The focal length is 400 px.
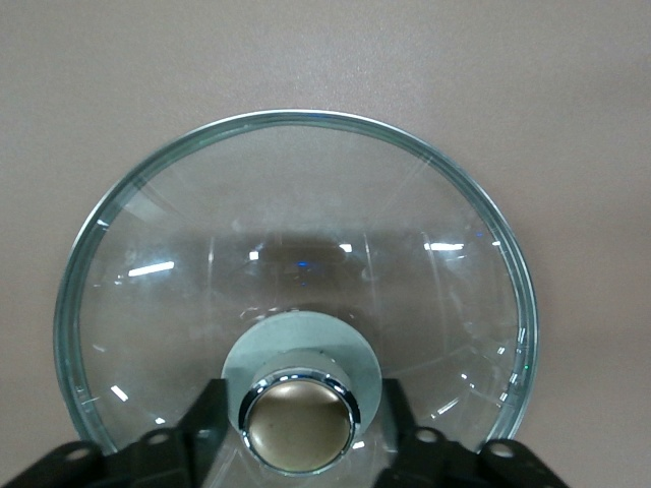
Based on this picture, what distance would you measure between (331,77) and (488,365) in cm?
16.3

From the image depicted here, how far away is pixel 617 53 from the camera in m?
0.179

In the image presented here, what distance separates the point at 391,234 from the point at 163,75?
12.6 cm

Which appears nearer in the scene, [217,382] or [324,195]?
[217,382]

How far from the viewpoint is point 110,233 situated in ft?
0.606

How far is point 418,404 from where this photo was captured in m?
0.207

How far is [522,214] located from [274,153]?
0.402 feet

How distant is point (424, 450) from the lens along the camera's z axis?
0.345 ft

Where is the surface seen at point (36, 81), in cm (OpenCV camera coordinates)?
(-12.8, -7.3, 17.2)

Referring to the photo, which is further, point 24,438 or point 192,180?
point 24,438

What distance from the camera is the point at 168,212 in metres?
0.184

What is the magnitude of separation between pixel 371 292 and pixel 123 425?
14.6 centimetres

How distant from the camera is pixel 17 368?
0.195m

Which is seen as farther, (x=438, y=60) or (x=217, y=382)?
(x=438, y=60)

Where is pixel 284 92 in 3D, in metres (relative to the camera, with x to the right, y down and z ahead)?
(-0.020, -0.070, 0.176)

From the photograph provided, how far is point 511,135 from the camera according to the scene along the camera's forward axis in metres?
0.184

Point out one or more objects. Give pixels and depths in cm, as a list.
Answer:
- tan knob [298, 427]: 14.1 cm

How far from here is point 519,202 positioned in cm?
19.0
